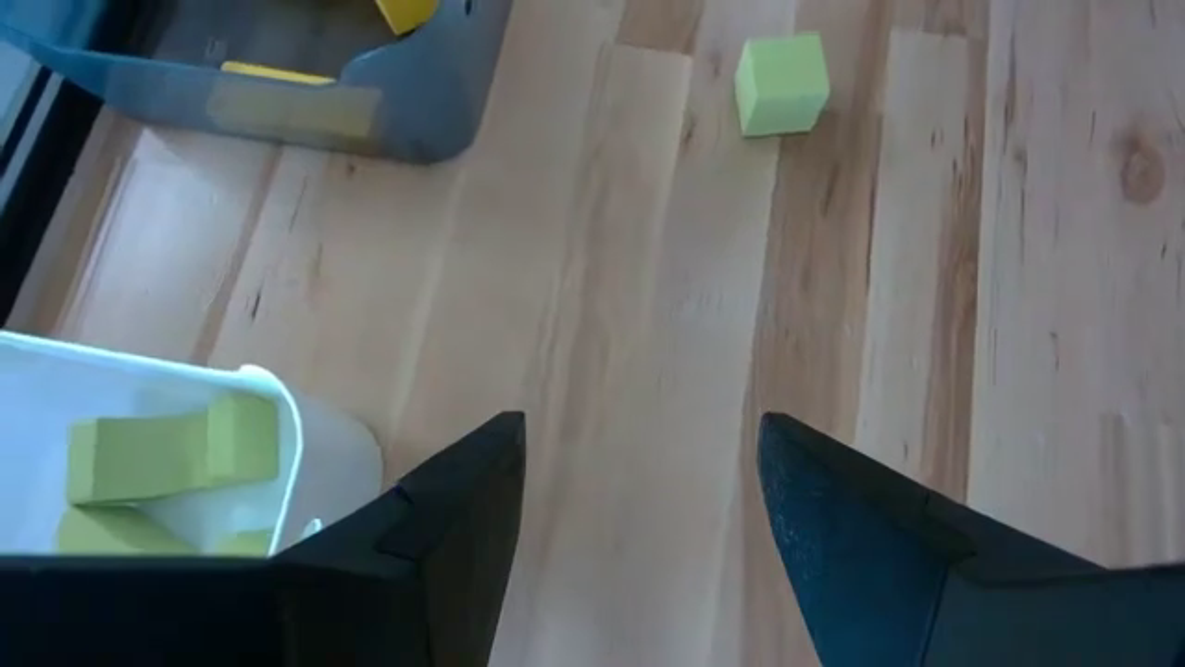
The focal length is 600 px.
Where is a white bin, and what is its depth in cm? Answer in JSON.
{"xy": [67, 382], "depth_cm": 24.5}
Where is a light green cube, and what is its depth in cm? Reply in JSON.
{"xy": [784, 86], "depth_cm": 24.2}
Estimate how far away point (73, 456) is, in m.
0.211
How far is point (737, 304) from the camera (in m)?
0.250
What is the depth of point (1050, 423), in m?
0.234
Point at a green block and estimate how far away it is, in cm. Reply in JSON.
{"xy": [100, 530], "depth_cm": 20.2}
